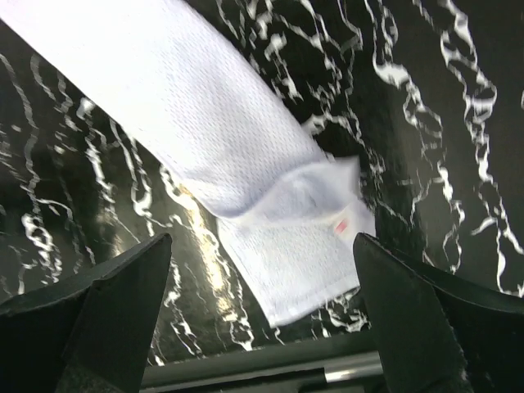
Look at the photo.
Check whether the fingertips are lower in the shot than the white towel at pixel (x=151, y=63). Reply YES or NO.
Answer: YES
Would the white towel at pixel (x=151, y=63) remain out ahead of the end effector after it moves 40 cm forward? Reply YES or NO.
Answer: NO
